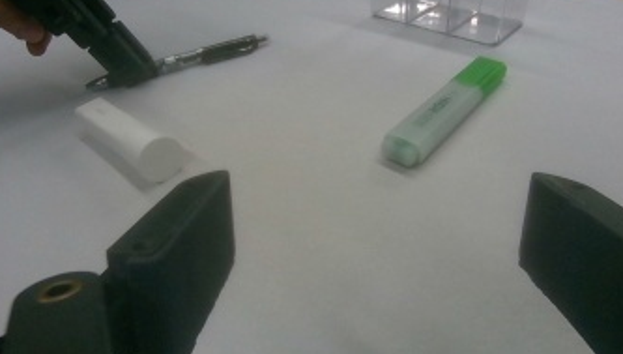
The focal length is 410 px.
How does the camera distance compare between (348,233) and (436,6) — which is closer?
(348,233)

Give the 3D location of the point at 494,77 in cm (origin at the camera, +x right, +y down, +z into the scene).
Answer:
(12.2, -6.6, 26.1)

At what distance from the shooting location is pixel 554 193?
8.3 centimetres

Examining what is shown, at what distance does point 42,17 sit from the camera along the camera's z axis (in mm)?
260

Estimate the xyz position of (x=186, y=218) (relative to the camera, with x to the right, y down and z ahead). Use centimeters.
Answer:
(-2.2, 0.7, 7.5)

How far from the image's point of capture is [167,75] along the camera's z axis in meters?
0.34

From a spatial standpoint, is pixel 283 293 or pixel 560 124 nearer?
pixel 283 293

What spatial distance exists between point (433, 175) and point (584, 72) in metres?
0.16

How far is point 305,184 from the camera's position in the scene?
222 mm

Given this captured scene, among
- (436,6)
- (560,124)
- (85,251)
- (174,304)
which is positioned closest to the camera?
(174,304)

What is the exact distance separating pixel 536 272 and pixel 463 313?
0.239ft

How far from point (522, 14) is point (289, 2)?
23.3cm

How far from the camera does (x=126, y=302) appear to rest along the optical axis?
6.6 centimetres

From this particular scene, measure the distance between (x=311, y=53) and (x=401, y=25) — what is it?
3.61 inches

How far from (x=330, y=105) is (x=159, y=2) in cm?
30.6

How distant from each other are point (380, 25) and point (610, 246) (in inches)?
13.16

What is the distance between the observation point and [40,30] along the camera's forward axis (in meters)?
0.28

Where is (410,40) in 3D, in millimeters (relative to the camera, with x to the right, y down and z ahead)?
(84, -116, 337)

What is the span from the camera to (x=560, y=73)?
0.28 m

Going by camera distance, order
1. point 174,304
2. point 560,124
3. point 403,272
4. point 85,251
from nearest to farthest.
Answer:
point 174,304
point 403,272
point 85,251
point 560,124

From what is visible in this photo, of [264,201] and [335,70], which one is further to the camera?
[335,70]

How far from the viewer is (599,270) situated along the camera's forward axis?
0.237ft

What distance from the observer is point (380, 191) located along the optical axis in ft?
0.69
